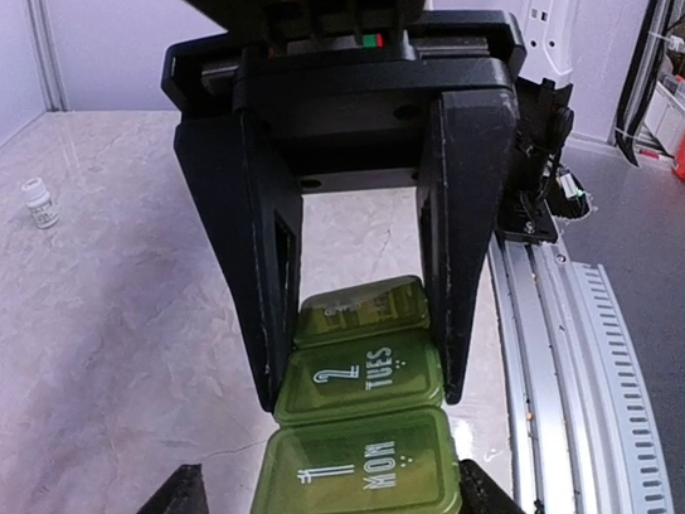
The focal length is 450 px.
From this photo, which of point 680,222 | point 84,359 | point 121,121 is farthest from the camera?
point 121,121

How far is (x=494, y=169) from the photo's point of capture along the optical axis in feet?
0.321

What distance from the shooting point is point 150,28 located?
2.014 feet

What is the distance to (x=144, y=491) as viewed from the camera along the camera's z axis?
229mm

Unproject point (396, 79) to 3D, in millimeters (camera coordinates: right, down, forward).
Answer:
(13, -41, 98)

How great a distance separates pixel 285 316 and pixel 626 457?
29.2 cm

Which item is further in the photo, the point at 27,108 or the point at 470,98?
the point at 27,108

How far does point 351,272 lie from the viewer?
1.266 ft

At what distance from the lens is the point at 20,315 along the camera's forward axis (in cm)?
31.8

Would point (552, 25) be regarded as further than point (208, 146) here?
Yes

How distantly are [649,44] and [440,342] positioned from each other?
0.700m

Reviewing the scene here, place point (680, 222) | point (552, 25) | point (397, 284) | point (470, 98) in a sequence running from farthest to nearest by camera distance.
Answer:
point (680, 222) → point (552, 25) → point (397, 284) → point (470, 98)

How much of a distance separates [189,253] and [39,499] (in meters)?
0.248

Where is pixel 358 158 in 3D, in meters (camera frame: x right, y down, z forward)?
(0.005, -0.032, 0.143)

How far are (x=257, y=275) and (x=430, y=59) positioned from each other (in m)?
0.066

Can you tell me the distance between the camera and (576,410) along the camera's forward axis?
0.944 feet

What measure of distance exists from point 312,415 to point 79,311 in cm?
31.6

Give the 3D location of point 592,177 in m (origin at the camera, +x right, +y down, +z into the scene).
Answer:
(0.351, -0.112, 0.551)

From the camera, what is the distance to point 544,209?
46.1 centimetres

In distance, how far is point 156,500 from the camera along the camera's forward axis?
0.071 m

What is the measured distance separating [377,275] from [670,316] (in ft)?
1.002

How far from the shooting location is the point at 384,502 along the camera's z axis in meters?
0.073

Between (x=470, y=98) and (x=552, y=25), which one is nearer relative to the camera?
(x=470, y=98)
